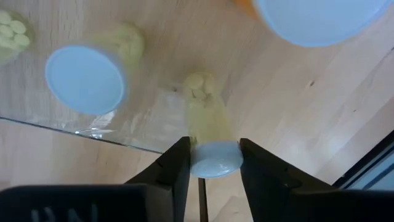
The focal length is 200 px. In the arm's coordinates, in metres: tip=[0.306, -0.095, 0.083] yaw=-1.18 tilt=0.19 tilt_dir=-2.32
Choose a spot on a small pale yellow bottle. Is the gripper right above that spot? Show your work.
Small pale yellow bottle: pixel (209, 133)
Where the gripper would land: (217, 148)
Gap right in the image: about -0.005 m
Gap up in the image: about 0.013 m
Image right, in the arm's axes = (cos(yaw), sin(yaw)) = (cos(-1.18), sin(-1.18)) = (0.381, -0.925)
Image up, in the arm's axes = (-sin(yaw), cos(yaw)) = (0.925, 0.381)
Move = gap right * image right + gap up * image up = -0.005 * (0.381, -0.925) + 0.013 * (0.925, 0.381) = (0.010, 0.010) m
Goal = tip + move = (0.306, -0.095) + (0.010, 0.010) = (0.316, -0.085) m
Length of the move = sqrt(0.010^2 + 0.010^2) = 0.014 m
Lined up (within 0.02 m)? 0.014 < 0.02, so yes
